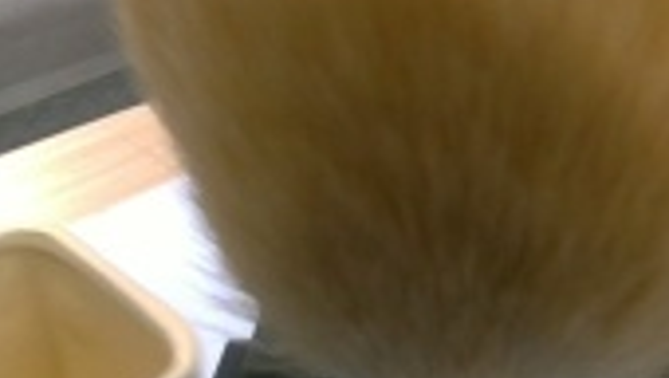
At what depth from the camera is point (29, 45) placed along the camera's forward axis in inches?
72.65

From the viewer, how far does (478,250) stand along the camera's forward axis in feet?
0.183

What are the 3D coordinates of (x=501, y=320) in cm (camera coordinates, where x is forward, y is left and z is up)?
(5.9, -1.2, -0.9)

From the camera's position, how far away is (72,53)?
1.935 meters

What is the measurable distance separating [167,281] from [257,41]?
0.349 metres

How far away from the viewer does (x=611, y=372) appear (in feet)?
0.204

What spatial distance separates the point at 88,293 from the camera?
0.777 ft

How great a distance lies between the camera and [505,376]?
62 mm

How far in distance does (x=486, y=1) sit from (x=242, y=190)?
0.069 feet

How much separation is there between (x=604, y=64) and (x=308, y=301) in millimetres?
27

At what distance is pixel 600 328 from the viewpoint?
0.192ft

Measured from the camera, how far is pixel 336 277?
0.196 ft

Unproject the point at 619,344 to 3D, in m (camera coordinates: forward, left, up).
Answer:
(0.060, -0.021, -0.011)

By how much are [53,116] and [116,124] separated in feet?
4.370

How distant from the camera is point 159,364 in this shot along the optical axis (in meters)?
0.222

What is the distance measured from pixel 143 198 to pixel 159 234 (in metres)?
0.029

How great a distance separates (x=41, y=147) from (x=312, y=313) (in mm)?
474

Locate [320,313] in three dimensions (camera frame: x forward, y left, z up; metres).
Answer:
(0.062, 0.001, -0.009)
